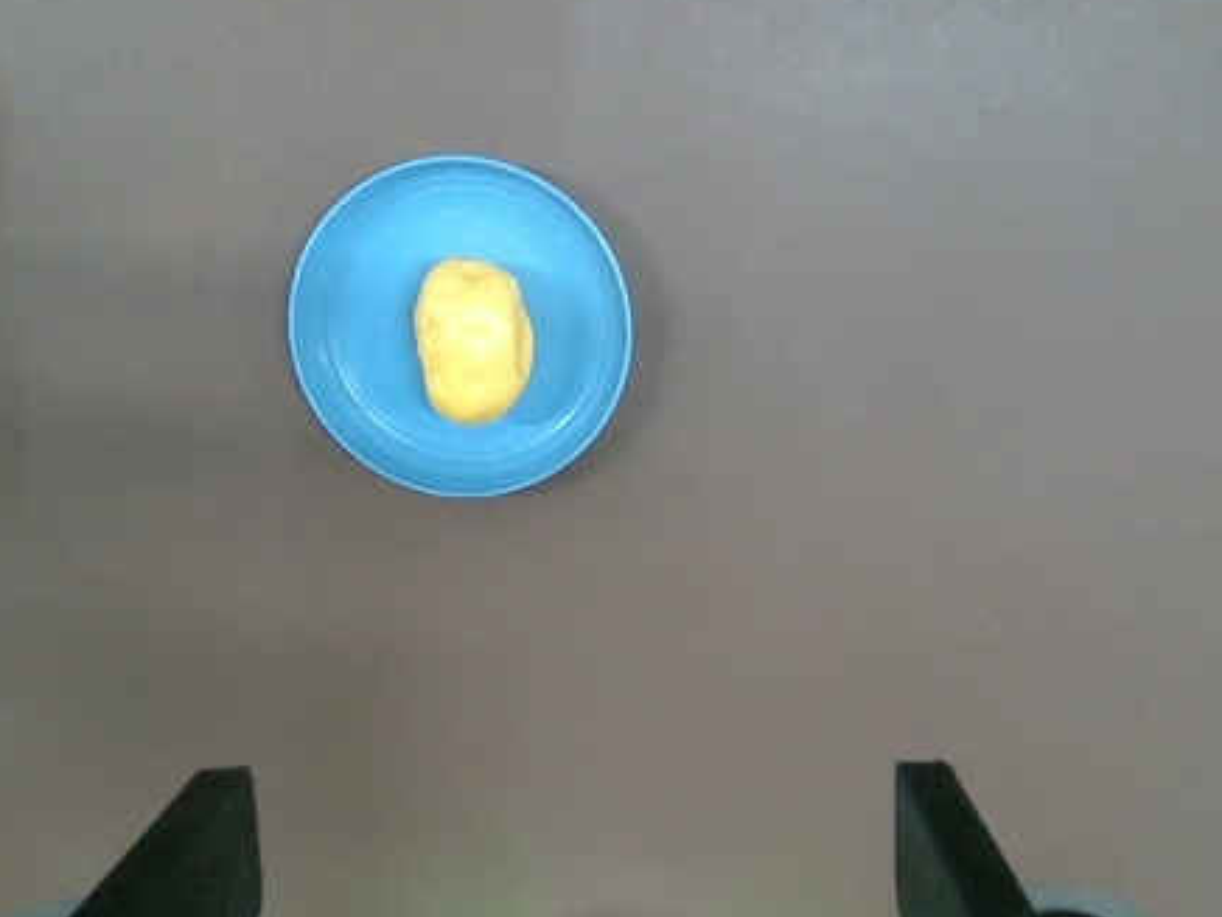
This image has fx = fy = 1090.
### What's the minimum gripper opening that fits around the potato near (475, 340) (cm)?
~6.5 cm

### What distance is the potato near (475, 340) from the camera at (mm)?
~590 mm

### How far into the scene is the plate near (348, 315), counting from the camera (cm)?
~63.7 cm

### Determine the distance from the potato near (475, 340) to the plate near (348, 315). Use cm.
~9.6 cm

